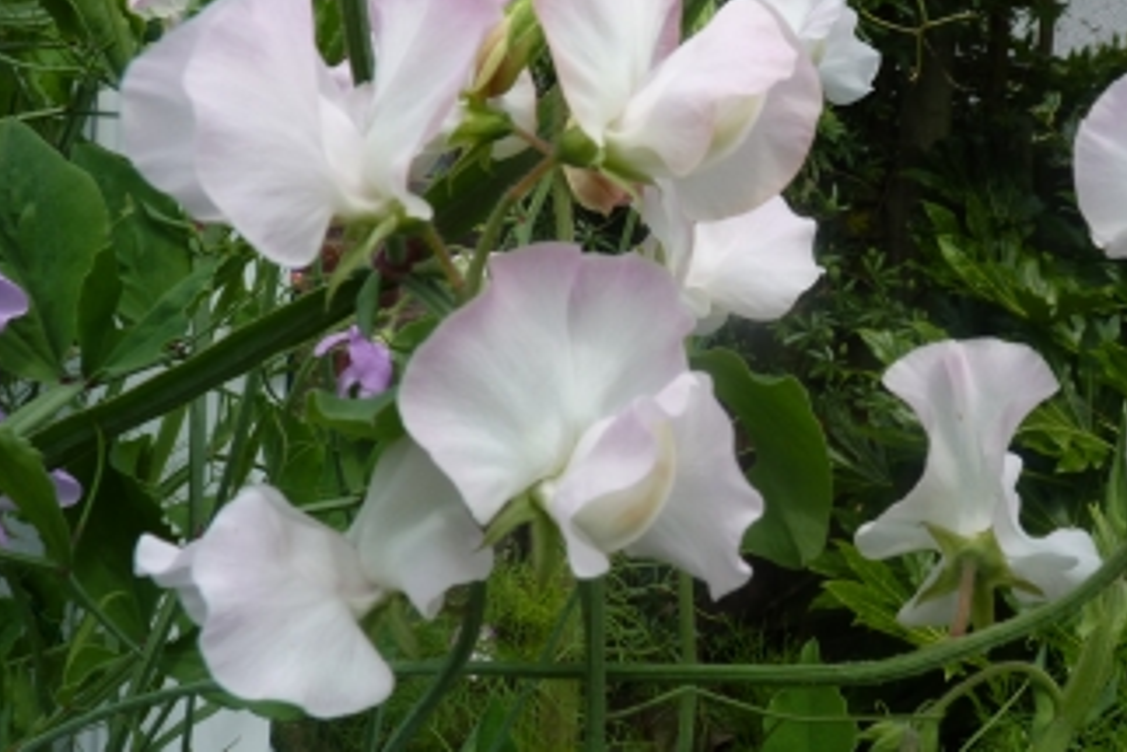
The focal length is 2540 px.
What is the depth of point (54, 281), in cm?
38.2
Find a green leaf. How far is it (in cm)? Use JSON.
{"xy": [778, 456], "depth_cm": 33.2}
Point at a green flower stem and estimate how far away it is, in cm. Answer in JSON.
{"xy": [197, 372], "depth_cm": 31.7}
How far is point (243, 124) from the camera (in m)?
0.284
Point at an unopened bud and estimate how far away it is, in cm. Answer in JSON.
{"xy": [505, 50], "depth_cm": 30.0}
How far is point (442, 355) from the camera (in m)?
0.279
